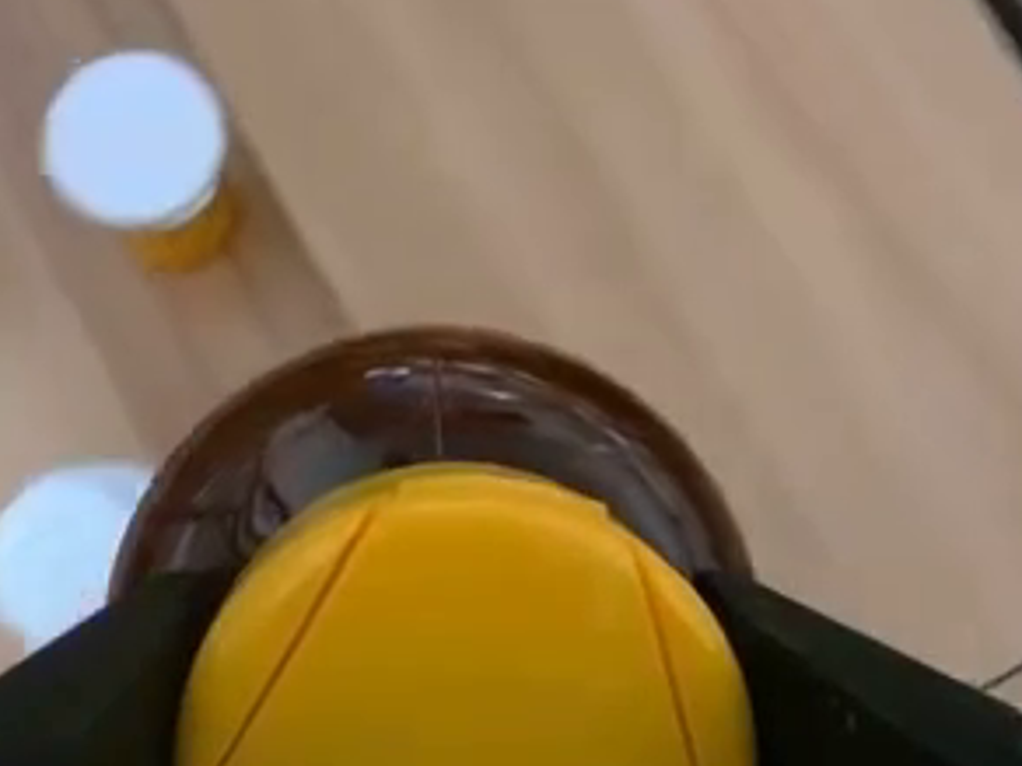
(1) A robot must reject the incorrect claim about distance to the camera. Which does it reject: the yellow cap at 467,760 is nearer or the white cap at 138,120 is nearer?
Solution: the white cap is nearer
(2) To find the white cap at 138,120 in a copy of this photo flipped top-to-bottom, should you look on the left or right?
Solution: left
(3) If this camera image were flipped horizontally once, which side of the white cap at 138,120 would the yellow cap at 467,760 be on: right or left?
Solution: left
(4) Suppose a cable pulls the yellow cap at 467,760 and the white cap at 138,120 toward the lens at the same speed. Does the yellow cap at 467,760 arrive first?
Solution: yes
